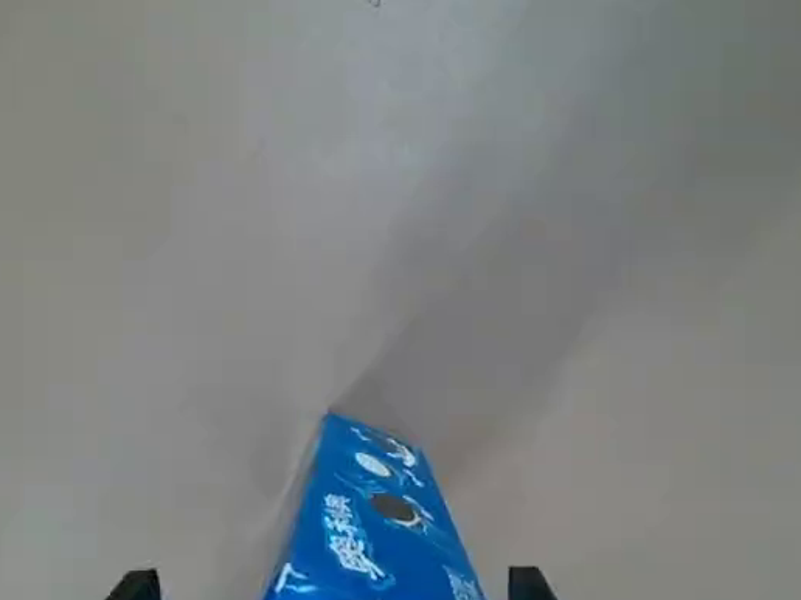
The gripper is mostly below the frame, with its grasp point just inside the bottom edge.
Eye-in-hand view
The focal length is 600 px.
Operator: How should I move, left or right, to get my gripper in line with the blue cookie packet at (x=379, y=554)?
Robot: right
